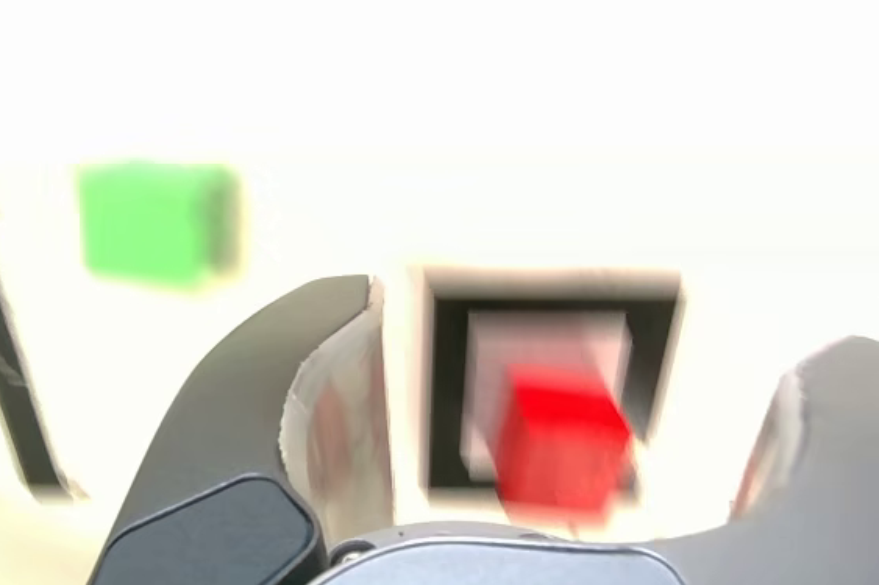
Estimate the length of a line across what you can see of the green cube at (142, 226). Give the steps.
Real size ≈ 5.5 cm
Endpoints: (80, 226), (242, 226)
Size in pixels = 242 - 80 = 162 px
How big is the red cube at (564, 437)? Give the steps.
Real size ≈ 5.7 cm
Endpoints: (558, 517), (571, 369)
Size in pixels = √((571 - 558)² + (517 - 369)²) = 149 px
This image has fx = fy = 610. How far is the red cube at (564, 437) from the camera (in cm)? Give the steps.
Distance = focal length · real size / size in pixels = 610 · 5.7 / 149 = 23.3 cm
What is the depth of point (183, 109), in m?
0.201
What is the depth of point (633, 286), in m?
0.222
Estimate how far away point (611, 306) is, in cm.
22.7
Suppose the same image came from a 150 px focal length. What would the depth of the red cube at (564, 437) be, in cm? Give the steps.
Distance = focal length · real size / size in pixels = 150 · 5.7 / 149 = 5.7 cm
